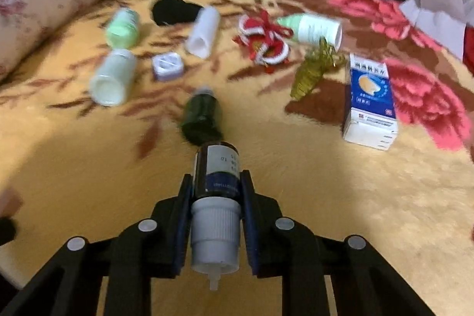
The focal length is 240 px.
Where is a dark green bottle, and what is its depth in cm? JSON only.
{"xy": [201, 118], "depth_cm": 19.1}
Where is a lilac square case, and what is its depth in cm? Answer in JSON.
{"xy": [168, 65], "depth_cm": 26.9}
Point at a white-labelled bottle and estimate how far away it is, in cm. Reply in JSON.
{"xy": [315, 28], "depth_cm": 29.3}
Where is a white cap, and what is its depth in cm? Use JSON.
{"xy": [217, 202], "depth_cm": 9.8}
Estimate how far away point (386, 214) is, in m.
0.13
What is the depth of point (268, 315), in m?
0.09
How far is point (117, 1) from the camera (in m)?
0.51
